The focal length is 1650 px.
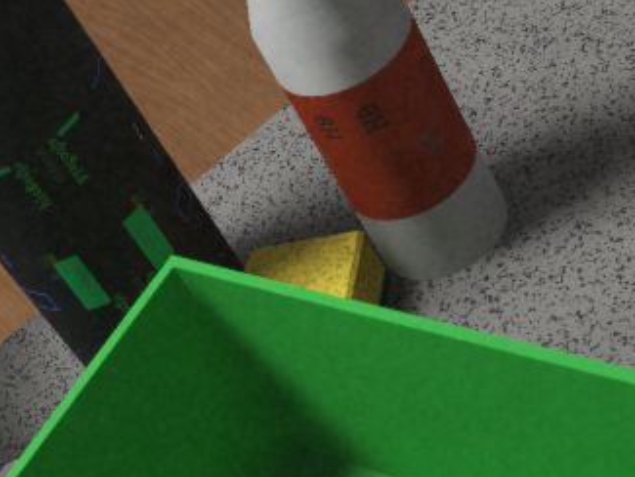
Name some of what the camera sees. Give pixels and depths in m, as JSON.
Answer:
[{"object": "bottle", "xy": [348, 53], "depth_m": 0.642}]

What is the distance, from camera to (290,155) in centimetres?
83.0

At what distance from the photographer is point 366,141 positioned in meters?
0.672

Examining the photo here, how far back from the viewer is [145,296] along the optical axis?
60.7cm

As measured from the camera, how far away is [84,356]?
2.411 feet

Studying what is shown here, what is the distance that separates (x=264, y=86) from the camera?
6.711ft

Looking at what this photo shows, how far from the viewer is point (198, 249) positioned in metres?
0.717

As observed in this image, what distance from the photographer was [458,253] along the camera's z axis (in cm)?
71.9
